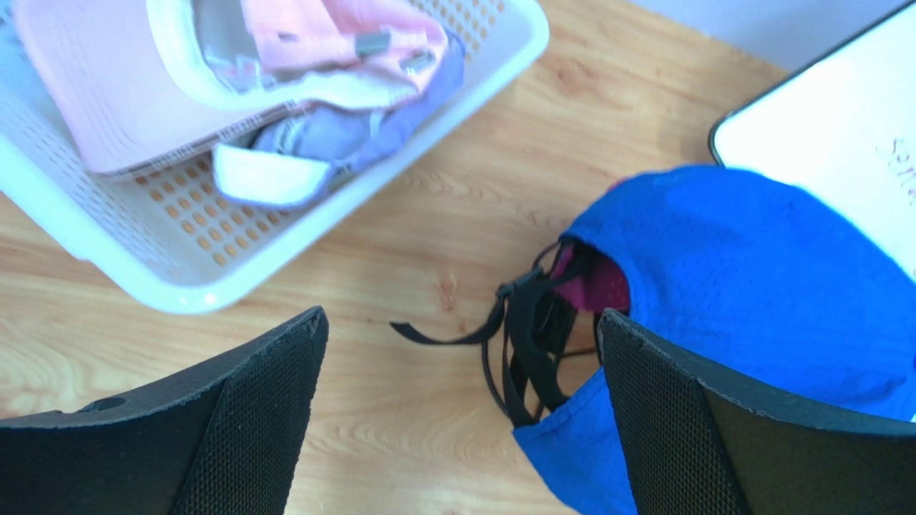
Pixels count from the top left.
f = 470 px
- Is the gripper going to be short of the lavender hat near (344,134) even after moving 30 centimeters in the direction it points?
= no
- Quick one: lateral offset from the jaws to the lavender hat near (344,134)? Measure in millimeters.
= 78 to the left
